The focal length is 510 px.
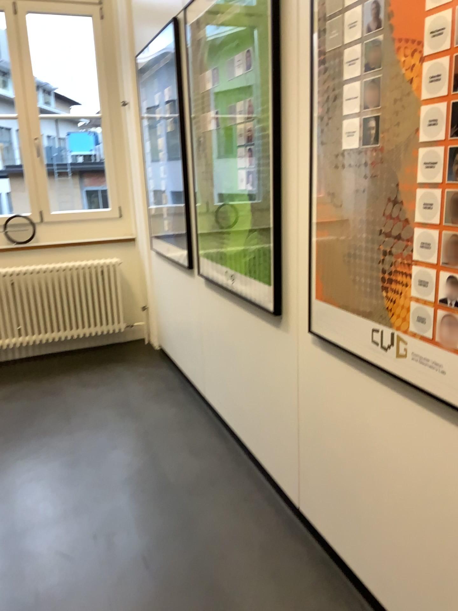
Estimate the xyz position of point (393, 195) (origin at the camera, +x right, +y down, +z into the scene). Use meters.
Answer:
(0.41, -0.26, 1.26)

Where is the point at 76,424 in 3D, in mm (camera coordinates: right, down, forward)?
(-868, 721, 2902)

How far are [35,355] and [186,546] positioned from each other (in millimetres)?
2516

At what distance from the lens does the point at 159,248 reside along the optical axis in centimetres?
323

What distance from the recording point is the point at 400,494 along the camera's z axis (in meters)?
1.39

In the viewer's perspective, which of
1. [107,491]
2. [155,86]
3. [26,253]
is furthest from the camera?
[26,253]

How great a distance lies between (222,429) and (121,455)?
55cm

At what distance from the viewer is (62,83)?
12.7 feet

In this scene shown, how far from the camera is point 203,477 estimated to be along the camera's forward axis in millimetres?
2355

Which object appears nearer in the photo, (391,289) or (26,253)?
(391,289)

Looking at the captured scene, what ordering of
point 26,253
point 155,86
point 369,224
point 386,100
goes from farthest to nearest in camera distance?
point 26,253 > point 155,86 > point 369,224 > point 386,100

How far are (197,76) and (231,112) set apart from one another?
440mm

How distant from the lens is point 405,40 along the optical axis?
1139mm

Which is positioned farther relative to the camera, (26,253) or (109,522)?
(26,253)

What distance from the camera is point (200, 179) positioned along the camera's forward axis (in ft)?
8.13

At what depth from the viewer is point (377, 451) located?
1479 millimetres

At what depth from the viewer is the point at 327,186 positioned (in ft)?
4.88

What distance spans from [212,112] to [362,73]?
110 centimetres

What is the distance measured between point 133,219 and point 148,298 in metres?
0.73

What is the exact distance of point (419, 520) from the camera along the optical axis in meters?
1.32

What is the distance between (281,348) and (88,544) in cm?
107

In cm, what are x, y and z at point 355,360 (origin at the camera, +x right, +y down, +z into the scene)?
(37, 18, 147)
